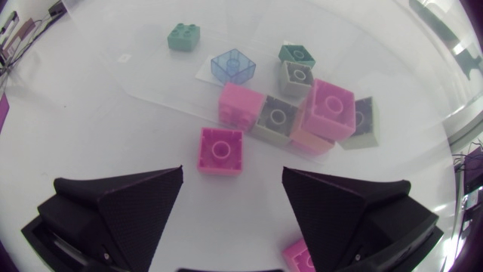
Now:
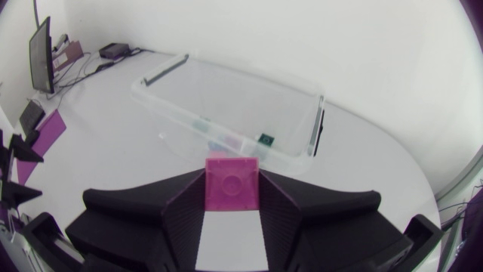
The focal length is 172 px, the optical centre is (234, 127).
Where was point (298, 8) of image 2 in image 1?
out of view
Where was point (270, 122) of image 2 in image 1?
[294, 28]
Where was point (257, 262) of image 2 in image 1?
hidden
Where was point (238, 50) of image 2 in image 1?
out of view
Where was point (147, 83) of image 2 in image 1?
out of view
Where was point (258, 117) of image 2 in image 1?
[276, 20]
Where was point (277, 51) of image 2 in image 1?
out of view
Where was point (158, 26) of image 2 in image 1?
out of view
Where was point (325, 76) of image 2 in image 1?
out of view
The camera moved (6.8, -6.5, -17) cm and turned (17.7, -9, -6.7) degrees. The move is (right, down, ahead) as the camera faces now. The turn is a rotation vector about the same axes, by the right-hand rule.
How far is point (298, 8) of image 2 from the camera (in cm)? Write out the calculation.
Match in image 1: out of view, so can't triangulate
Estimated depth ~ 37.4 cm
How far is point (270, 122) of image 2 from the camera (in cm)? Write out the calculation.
Match in image 1: (294, 28)
Lens distortion: too large to triangulate
Estimated depth ~ 43.9 cm
